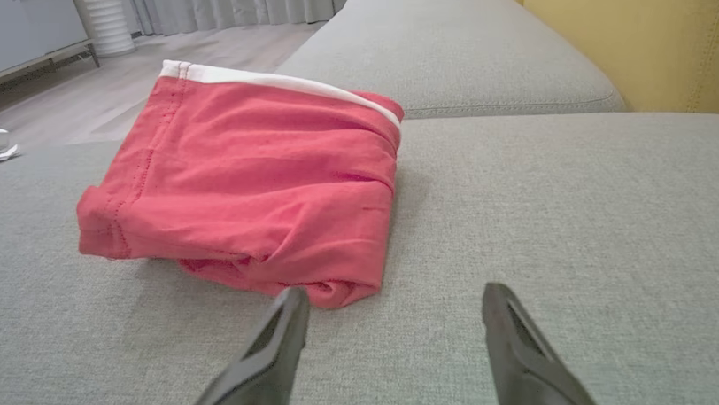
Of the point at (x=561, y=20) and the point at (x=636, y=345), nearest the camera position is the point at (x=636, y=345).
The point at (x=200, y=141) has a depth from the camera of 25.7cm.
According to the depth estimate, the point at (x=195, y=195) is 23.4cm from the camera.
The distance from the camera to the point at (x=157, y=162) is 24.4cm.
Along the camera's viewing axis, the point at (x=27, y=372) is 19.1cm out.
